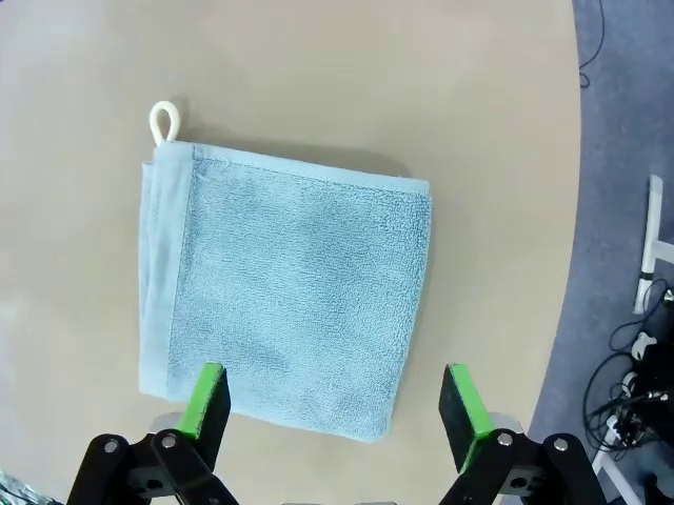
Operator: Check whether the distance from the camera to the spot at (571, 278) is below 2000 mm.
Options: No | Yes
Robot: Yes
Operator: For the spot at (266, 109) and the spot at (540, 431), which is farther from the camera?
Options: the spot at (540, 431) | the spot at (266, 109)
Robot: the spot at (540, 431)
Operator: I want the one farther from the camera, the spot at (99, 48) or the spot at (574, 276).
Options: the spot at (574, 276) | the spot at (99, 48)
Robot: the spot at (574, 276)
